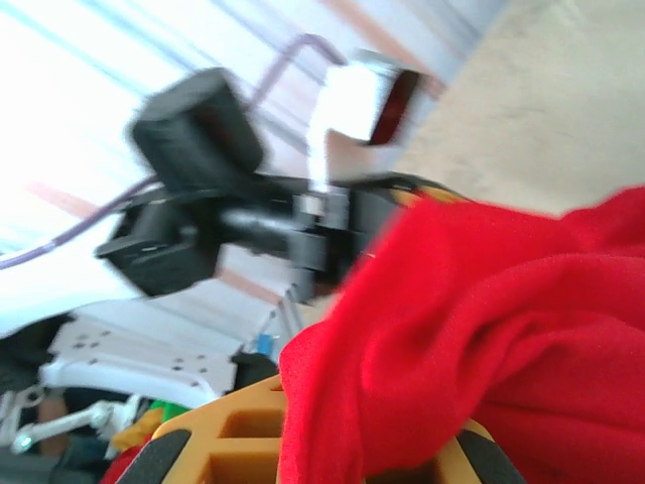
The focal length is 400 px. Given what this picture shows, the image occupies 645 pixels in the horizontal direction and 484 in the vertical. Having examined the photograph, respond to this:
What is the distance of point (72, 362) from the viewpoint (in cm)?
40.5

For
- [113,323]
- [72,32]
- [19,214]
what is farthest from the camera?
[113,323]

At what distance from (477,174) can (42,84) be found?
64.5cm

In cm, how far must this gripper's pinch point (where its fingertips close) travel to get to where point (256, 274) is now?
72.7

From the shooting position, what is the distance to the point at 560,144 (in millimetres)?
428

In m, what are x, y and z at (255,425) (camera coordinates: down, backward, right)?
(0.034, -0.073, -0.012)

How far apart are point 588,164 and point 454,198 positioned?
259 mm

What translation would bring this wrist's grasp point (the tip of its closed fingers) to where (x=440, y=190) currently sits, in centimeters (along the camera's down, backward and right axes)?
(-6.3, -13.8, 7.0)

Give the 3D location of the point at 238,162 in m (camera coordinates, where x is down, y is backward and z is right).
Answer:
(-0.046, -0.239, -0.049)

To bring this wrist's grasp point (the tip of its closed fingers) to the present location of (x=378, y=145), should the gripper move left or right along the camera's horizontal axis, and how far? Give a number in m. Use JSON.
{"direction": "right", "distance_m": 0.031}

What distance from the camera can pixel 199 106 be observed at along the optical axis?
0.705 feet

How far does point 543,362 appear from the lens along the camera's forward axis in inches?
3.29

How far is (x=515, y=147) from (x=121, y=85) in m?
0.582

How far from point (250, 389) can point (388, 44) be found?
0.730 metres

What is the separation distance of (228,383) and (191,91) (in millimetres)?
353

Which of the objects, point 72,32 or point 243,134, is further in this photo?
point 72,32

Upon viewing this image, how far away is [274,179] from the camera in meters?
0.262

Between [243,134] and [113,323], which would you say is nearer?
[243,134]

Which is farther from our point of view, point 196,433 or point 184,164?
point 184,164

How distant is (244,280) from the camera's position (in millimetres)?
807

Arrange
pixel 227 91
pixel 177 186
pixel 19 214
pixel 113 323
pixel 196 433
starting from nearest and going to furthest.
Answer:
1. pixel 196 433
2. pixel 227 91
3. pixel 177 186
4. pixel 19 214
5. pixel 113 323

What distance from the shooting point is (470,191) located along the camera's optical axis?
1.685 feet

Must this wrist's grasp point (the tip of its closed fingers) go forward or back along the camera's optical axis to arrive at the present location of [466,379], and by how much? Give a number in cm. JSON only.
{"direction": "back", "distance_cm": 2.6}

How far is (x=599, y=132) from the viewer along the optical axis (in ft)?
1.303

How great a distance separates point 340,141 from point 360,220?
4.4 centimetres

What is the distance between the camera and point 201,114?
216mm

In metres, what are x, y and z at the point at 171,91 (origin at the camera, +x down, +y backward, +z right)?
(-0.092, -0.245, -0.092)
